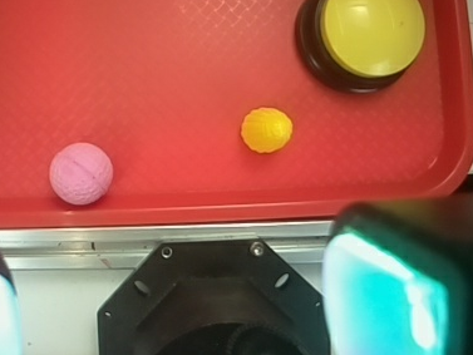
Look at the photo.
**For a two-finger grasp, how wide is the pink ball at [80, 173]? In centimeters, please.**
roughly 4.0 centimeters

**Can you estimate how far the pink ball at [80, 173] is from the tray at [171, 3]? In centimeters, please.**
approx 13.8 centimeters

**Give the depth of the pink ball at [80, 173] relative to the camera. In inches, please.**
The camera is 10.4 inches from the pink ball at [80, 173].

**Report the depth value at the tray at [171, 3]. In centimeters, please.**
It's about 30.1 centimeters away.

